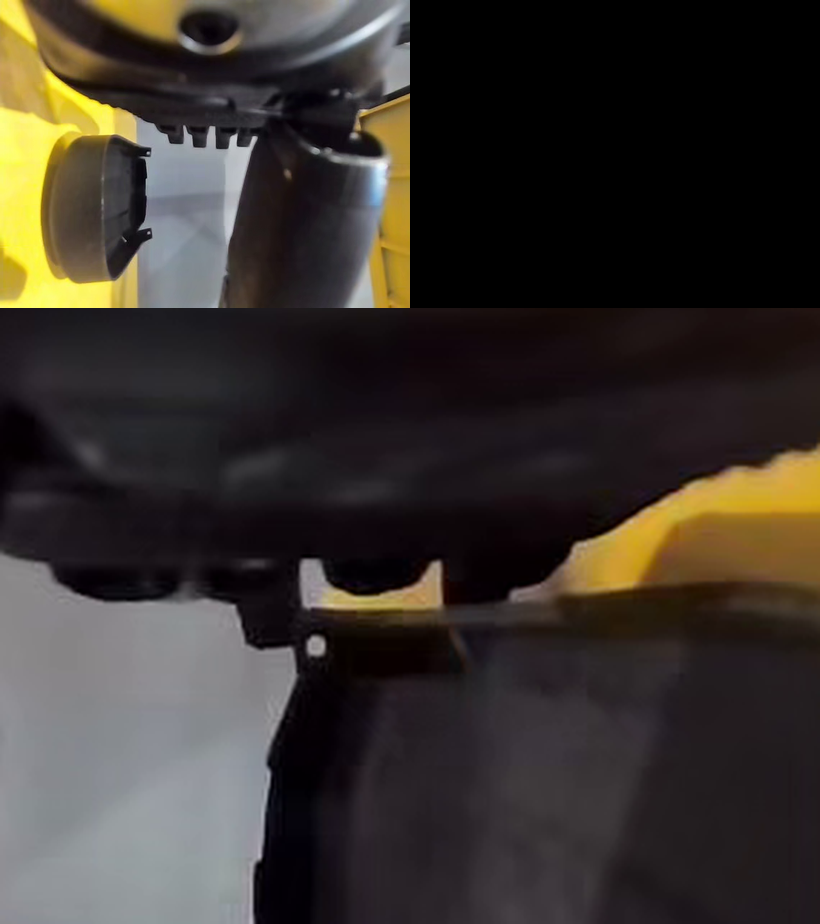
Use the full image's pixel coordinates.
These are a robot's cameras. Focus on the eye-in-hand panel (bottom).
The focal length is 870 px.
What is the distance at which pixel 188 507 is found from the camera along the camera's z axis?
0.224 ft

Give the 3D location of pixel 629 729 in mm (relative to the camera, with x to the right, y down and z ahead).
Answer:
(35, 19, 151)

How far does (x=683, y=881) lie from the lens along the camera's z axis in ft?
0.45

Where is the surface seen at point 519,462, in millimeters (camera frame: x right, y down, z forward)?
(8, -11, 68)

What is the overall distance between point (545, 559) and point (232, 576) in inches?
1.46

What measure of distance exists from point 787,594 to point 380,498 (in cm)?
7.1

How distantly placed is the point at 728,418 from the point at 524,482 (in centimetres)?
1.4

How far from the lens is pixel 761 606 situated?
0.12 m

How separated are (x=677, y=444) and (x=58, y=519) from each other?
0.05m

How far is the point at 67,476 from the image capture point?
0.06m

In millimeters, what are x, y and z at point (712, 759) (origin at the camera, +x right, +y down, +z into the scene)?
(42, 21, 133)

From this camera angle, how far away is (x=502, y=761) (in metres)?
0.19

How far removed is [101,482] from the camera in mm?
63

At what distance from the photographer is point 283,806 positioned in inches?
10.92

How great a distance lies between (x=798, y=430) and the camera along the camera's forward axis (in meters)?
0.07

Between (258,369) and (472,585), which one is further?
(472,585)

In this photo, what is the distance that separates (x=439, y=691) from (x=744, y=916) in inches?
3.84

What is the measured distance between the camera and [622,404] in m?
0.06

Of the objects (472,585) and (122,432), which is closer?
(122,432)

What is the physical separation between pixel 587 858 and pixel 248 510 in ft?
0.38
